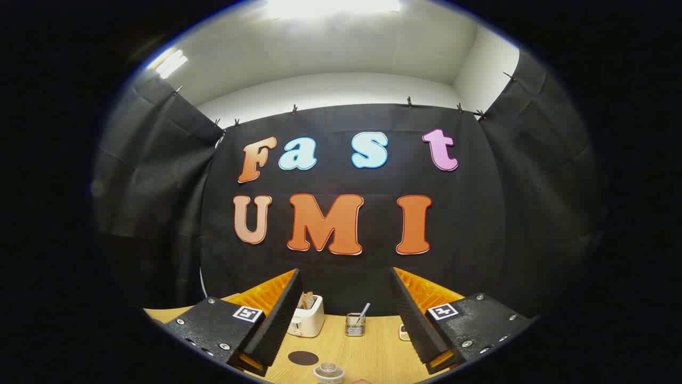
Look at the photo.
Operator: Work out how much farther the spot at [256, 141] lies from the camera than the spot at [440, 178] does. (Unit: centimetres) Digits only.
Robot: 28.3
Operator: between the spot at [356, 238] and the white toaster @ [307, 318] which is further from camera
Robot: spot at [356, 238]
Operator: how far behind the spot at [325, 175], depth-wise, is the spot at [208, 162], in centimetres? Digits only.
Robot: 19.0
